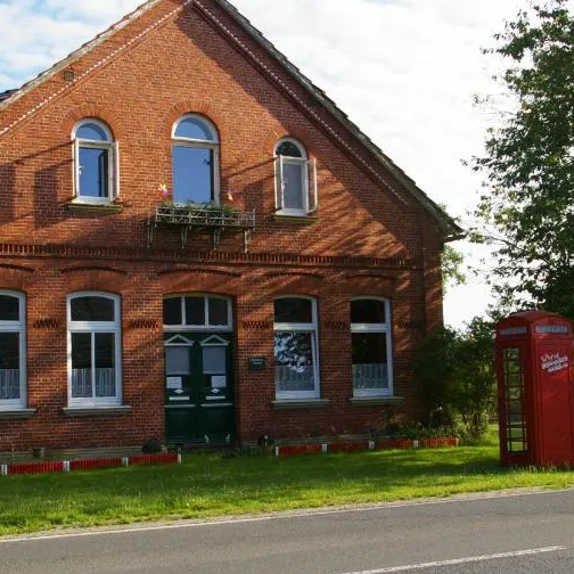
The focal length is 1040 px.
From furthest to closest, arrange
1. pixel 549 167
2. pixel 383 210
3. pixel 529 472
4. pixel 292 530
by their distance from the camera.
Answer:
pixel 383 210 > pixel 549 167 > pixel 529 472 > pixel 292 530

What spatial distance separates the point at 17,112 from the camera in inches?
793

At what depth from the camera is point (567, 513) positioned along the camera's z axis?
39.3 feet

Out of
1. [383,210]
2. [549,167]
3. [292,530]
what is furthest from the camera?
[383,210]

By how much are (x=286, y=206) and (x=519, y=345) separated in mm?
7381

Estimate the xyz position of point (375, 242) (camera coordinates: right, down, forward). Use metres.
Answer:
(2.07, -1.05, 24.29)

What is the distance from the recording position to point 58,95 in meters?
20.6

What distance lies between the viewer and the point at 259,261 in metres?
22.6

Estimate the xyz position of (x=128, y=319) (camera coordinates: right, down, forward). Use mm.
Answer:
(-3203, 654, 20908)

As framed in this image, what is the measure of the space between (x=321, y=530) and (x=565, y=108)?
41.6 ft

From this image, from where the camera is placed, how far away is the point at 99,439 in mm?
20458

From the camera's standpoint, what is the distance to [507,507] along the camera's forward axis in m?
12.7

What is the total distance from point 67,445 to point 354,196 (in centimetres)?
880

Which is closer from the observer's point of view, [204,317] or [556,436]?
[556,436]

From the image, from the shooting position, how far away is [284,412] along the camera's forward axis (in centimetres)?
2265

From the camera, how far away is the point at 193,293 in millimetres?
22014

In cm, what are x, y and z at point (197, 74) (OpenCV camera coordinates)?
(-194, -460, 2239)

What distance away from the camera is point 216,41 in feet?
74.7

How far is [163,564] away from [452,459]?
37.3 feet

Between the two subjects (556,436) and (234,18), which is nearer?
(556,436)

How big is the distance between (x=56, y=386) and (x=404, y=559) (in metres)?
12.3

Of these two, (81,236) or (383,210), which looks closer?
(81,236)

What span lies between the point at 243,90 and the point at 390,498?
1173cm
